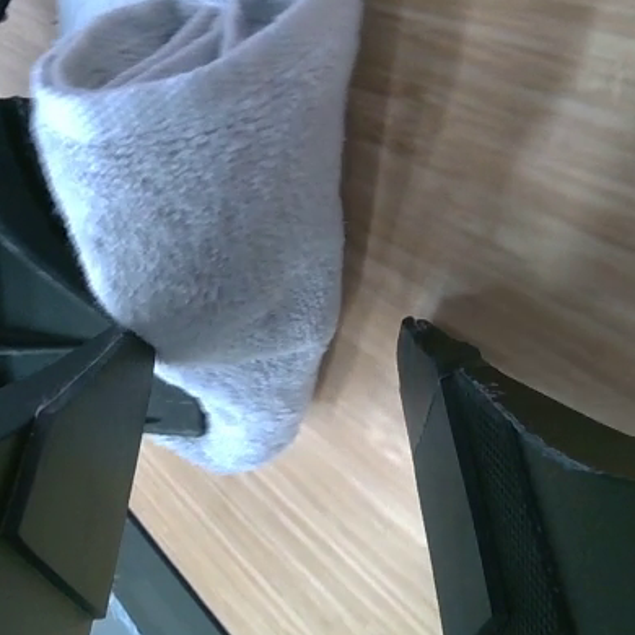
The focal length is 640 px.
To line the gripper up with the fluffy grey towel near x=218, y=196, it needs to move 10 millimetres left.
For the fingertips to be even with the fluffy grey towel near x=218, y=196, the arm must advance 9 millimetres.
